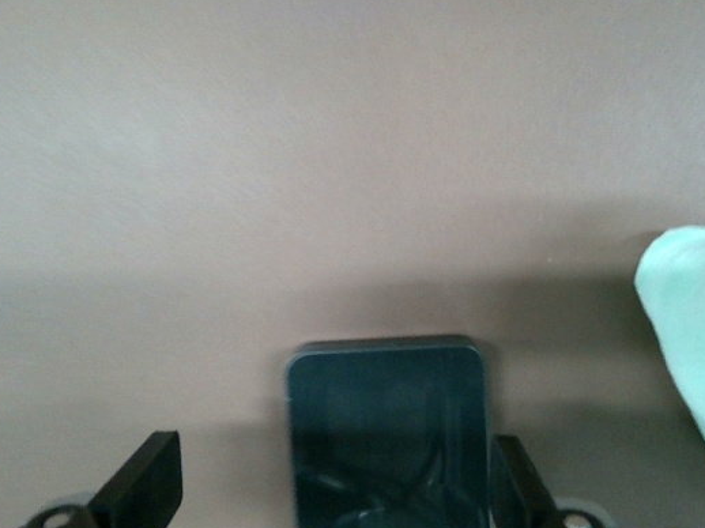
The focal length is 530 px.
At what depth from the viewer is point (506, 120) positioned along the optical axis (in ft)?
0.620

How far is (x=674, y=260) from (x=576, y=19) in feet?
0.304

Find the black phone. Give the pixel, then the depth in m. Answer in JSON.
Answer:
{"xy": [389, 451], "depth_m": 0.190}

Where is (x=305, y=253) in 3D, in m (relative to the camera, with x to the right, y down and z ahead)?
(-0.017, -0.004, 0.196)

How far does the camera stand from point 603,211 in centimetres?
19.0

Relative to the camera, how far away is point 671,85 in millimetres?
185

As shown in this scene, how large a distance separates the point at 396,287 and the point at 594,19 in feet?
0.398

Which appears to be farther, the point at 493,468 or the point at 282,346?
the point at 282,346

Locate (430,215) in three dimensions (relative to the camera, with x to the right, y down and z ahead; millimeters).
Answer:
(29, -18, 193)

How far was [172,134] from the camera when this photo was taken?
0.195 meters

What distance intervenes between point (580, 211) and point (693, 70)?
6.6cm

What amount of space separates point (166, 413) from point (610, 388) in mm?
168

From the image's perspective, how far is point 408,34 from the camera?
188 mm

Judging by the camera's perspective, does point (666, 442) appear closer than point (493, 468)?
No

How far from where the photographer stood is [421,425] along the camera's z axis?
0.189 m

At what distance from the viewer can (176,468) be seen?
15.1cm

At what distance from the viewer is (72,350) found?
0.203 metres

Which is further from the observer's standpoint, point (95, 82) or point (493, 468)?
point (95, 82)
